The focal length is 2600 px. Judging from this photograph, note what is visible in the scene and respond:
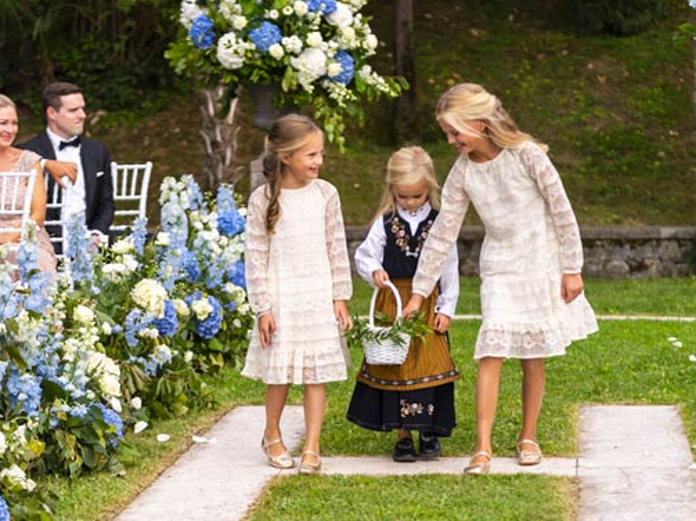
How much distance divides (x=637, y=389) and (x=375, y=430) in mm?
2872

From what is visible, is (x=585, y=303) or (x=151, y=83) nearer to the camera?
(x=585, y=303)

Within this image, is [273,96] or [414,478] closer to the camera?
[414,478]

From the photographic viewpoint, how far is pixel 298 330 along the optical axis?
1071cm

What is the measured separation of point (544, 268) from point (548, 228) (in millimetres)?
175

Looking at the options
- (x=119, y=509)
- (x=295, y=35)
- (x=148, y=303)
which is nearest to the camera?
(x=119, y=509)

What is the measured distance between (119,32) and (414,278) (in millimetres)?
19179

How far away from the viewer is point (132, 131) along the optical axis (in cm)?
2817

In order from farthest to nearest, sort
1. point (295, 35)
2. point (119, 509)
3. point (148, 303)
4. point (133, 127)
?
point (133, 127), point (295, 35), point (148, 303), point (119, 509)

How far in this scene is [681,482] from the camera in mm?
9900

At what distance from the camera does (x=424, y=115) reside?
2836cm

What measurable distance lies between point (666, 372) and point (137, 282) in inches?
126

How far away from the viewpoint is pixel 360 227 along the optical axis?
921 inches

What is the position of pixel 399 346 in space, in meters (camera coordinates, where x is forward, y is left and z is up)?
(10.59, -0.21, -0.35)

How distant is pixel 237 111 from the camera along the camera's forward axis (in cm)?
2389

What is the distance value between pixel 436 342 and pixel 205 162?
12518mm

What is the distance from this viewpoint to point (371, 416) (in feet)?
36.3

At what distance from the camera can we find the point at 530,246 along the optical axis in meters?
10.5

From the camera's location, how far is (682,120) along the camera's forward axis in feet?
94.5

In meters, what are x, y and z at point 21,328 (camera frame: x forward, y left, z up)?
(9.68, 1.22, -0.25)

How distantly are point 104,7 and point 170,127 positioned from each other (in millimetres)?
2332

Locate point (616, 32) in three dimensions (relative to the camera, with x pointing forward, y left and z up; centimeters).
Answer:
(3110, -322, 273)

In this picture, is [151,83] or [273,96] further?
[151,83]
